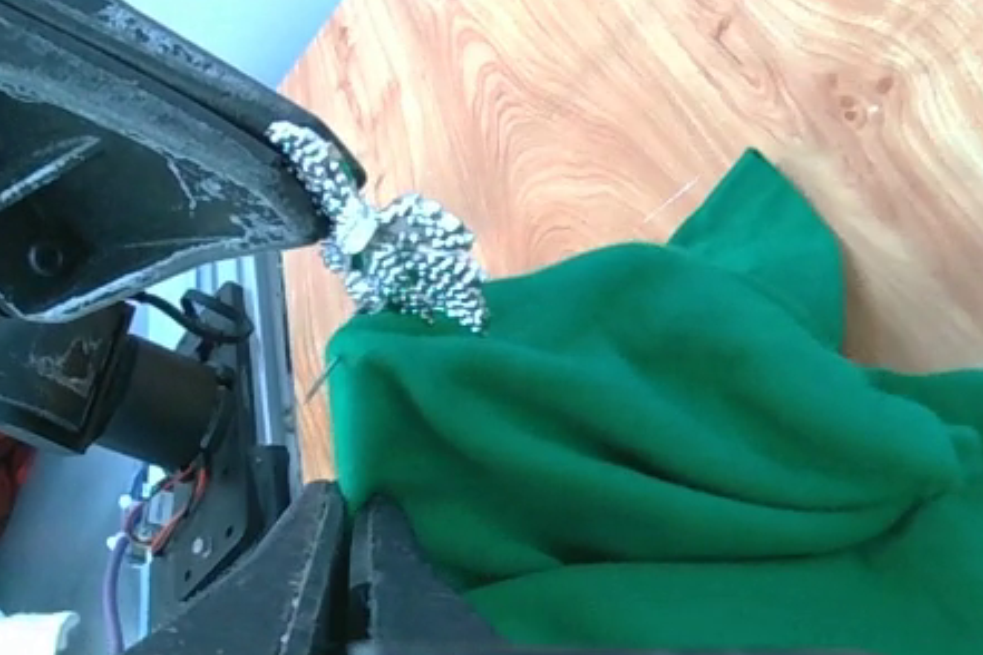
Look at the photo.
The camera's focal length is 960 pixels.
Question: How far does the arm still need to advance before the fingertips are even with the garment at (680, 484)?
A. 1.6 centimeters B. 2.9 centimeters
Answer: B

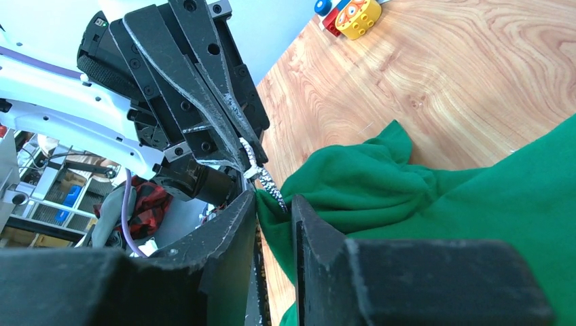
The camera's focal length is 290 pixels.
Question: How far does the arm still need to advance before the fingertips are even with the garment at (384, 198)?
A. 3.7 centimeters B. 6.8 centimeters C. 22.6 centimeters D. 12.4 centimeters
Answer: A

